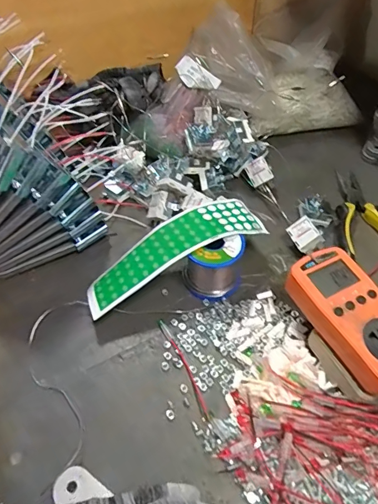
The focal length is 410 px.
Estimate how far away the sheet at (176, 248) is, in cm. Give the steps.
Endpoints: (87, 297), (253, 213)
Actual size ≈ 21.0 cm
Apparent size = sqrt((253 - 87)^2 + (297 - 213)^2) = 186 px
Distance = focal length * actual size / apparent size = 410 * 21.0 / 186 = 46.3 cm
